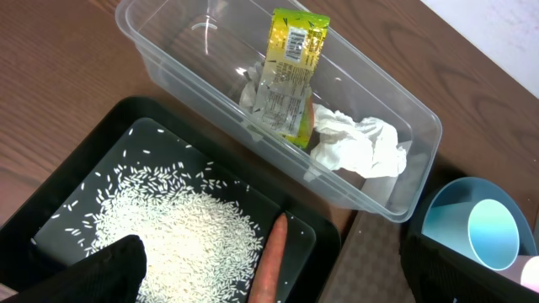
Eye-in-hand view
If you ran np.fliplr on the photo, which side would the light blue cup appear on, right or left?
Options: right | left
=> left
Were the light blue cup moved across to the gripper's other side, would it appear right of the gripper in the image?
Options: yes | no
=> no
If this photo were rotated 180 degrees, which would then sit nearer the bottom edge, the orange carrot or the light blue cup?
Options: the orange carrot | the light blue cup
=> the light blue cup
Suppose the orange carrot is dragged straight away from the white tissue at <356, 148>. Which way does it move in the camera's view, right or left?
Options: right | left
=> left
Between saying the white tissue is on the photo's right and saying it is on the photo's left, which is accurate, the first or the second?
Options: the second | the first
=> the first
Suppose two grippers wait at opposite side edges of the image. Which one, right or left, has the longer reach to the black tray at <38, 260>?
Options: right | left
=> right
